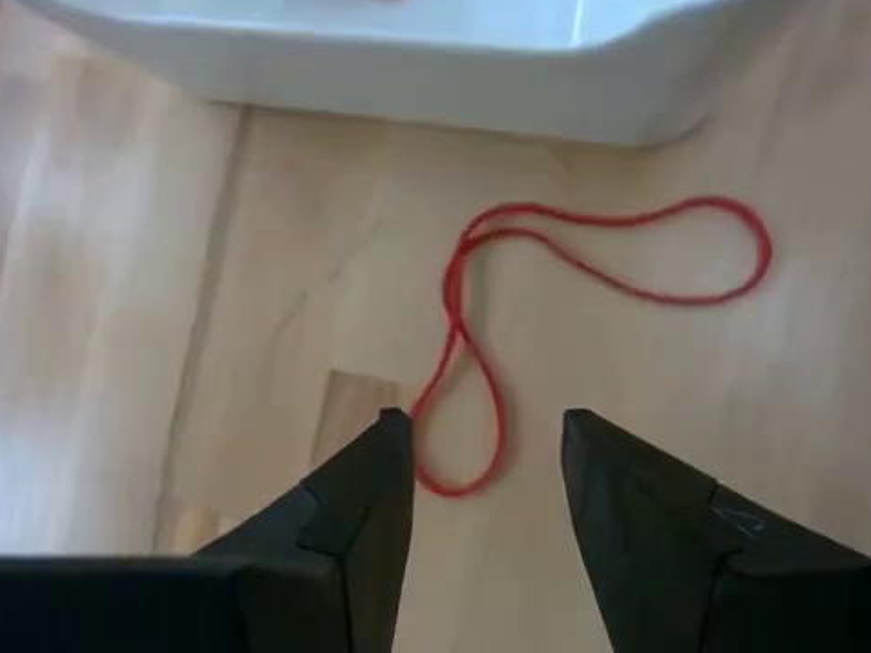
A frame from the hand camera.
approach-axis distance from the gripper tips to the white rectangular plastic basket at (393, 50): 4 centimetres
the white rectangular plastic basket at (393, 50) side relative to gripper (left/right): left
wrist cam up-down from the gripper's centerline to the white rectangular plastic basket at (393, 50): 7 centimetres up
